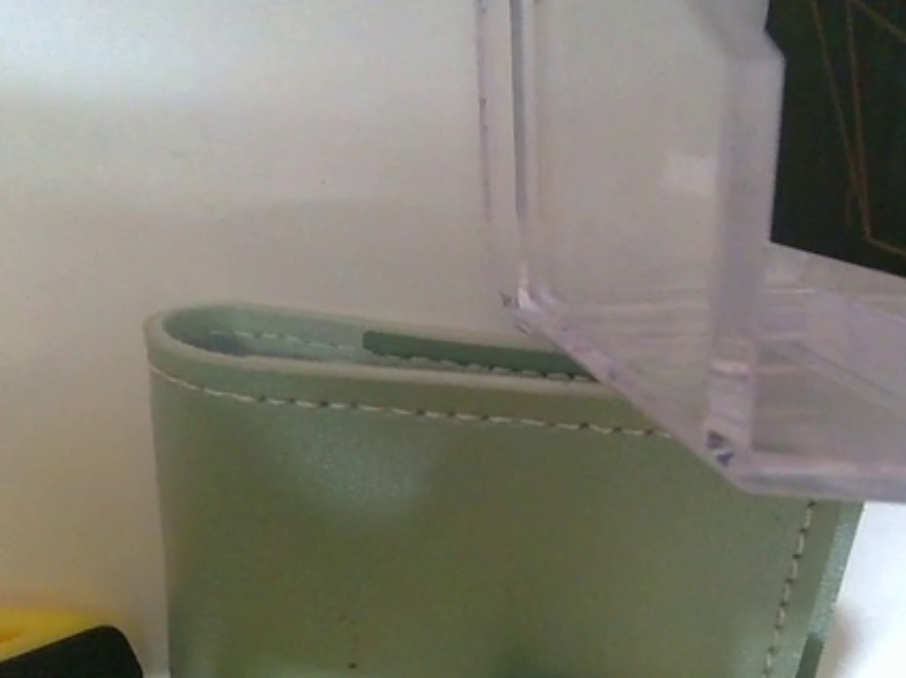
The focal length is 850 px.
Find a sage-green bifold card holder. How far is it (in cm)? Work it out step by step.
Location: (421, 523)
Edges: (168, 548), (839, 577)
Size in the image = √((839 − 168)² + (577 − 548)²) = 672 px
Real size ≈ 7.1 cm
Distance from the camera = focal length × real size ÷ size in the image = 850 × 7.1 ÷ 672 = 9.0 cm
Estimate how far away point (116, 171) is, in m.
0.092
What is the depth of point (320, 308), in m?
0.096
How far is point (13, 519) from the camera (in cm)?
11.1
